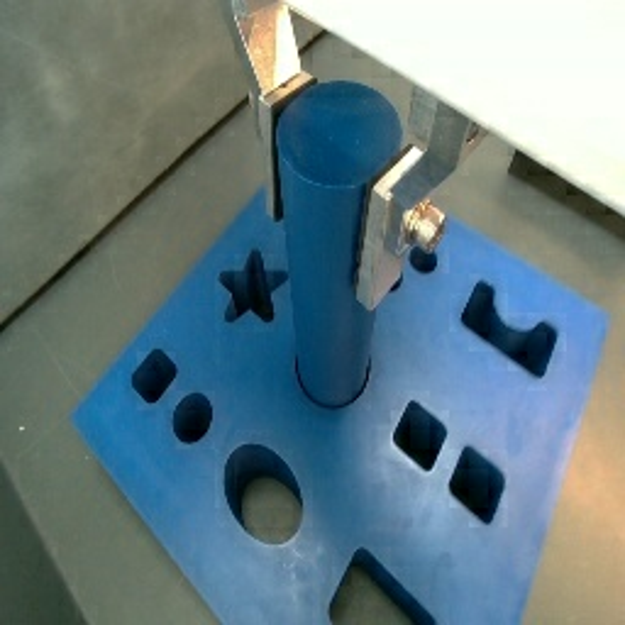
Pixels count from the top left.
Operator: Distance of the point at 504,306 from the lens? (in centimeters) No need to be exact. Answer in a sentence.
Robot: From the viewpoint of this photo, the point at 504,306 is 23 cm away.
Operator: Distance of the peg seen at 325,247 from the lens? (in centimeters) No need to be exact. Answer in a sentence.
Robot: From the viewpoint of this photo, the peg seen at 325,247 is 13 cm away.
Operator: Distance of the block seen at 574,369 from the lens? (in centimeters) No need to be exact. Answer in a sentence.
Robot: From the viewpoint of this photo, the block seen at 574,369 is 21 cm away.
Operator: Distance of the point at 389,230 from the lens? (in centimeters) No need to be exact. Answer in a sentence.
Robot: From the viewpoint of this photo, the point at 389,230 is 12 cm away.
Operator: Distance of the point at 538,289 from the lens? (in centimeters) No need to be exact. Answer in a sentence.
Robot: From the viewpoint of this photo, the point at 538,289 is 23 cm away.
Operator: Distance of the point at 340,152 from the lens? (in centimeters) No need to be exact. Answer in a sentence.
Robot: From the viewpoint of this photo, the point at 340,152 is 12 cm away.
